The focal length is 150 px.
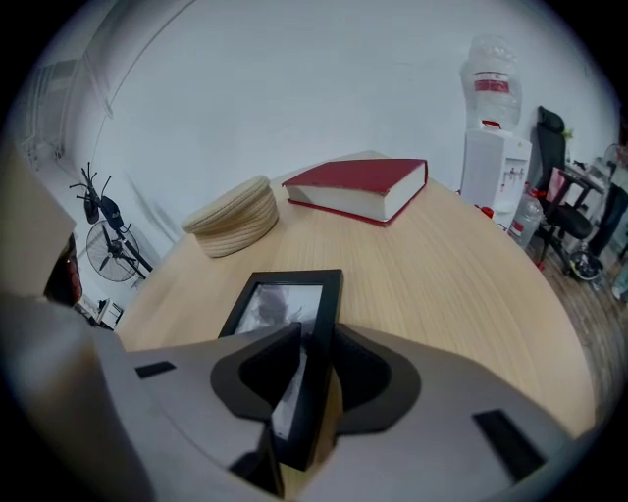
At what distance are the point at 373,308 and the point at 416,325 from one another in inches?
1.50

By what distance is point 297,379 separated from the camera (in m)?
0.095

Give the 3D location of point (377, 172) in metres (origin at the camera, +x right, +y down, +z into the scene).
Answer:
(0.101, -0.133, 0.218)

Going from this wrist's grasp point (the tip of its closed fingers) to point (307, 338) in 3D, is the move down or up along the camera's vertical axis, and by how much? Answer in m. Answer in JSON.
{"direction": "down", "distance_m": 0.020}

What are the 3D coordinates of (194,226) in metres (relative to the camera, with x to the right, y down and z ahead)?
(-0.217, -0.045, 0.218)

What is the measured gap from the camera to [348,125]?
60.3 centimetres

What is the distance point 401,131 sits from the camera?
58.5 cm

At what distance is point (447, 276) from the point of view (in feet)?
0.371

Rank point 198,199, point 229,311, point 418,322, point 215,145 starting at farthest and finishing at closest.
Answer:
1. point 198,199
2. point 215,145
3. point 229,311
4. point 418,322

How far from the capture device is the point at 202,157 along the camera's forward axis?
2.304 ft

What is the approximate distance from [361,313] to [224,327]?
5.69 inches

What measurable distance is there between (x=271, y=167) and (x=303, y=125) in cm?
29.3

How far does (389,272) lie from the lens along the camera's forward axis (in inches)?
5.51

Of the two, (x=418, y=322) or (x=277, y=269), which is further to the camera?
(x=277, y=269)

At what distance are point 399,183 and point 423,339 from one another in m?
0.182

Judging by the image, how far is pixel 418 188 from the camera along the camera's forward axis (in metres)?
0.227

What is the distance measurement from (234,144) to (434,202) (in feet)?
3.191

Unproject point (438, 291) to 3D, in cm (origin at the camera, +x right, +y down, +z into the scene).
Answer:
(10.8, 3.6, 10.8)

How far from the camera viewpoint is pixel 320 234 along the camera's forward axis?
0.735ft

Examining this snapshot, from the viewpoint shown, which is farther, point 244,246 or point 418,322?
point 244,246

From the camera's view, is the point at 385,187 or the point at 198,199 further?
the point at 198,199

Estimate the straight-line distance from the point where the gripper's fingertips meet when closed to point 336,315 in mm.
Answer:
24

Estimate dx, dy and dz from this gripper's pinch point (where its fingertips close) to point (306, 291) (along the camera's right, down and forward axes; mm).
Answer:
(-3, -14, 36)

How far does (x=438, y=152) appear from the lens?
614 mm

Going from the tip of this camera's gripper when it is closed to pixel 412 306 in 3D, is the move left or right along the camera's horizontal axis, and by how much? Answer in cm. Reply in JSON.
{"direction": "right", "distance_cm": 8.8}

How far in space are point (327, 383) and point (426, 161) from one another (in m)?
0.350

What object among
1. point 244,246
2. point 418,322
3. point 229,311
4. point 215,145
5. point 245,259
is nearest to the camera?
point 418,322
